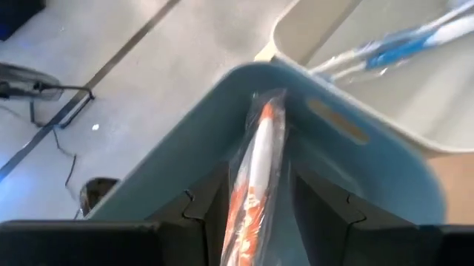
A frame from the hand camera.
Prompt: How far forward of the tool tip is the white bin at (418, 98), along the tool axis (centimetres)? Answer in a sentence.
Response: Moving straight along its axis, the tool tip reaches the level of the white bin at (418, 98) after 10.2 cm.

Prompt: Going 2 cm along the direction the fingers point: short of the blue bin at (349, 150) still? (yes/no)
Response: yes

Prompt: how much do i slide the jaws over and up or down so they're lined up on the white bin at (418, 98)
Answer in centimetres. Answer in a sentence.
Response: To center the white bin at (418, 98) on the tool axis, the gripper moves 14.1 cm to the right and 1.6 cm up.

Prompt: Give the horizontal offset in the image from the fingertips to the blue bin at (349, 150). Answer in centimetres. Answer in a sentence.
Response: The lateral move that lines the hand up with the blue bin at (349, 150) is 6.7 cm to the right.

